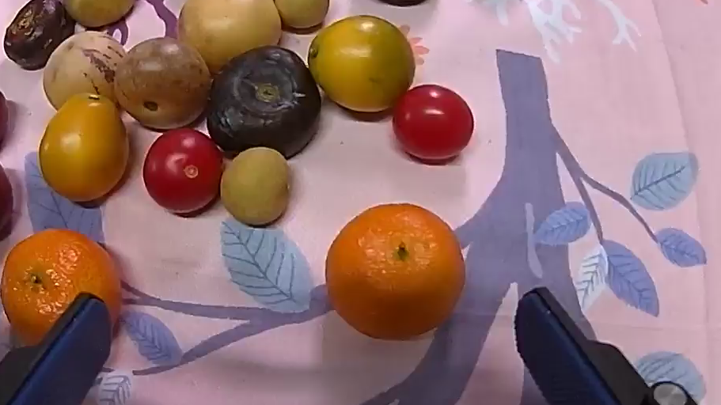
Prompt: Looking at this photo, what's the depth of the orange at (393, 266)? (Unit: millimeters) Tell me briefly.
Response: The z-distance from the camera to the orange at (393, 266) is 141 mm.

Prompt: What would you say the width of the orange at (393, 266) is? (Unit: millimeters) Tell me briefly.
Response: The orange at (393, 266) has a width of 44 mm.

Prompt: Give the depth of the pink cloth relative to the camera. (Unit: millimeters) Tell me briefly.
Response: From the viewpoint of this photo, the pink cloth is 182 mm away.

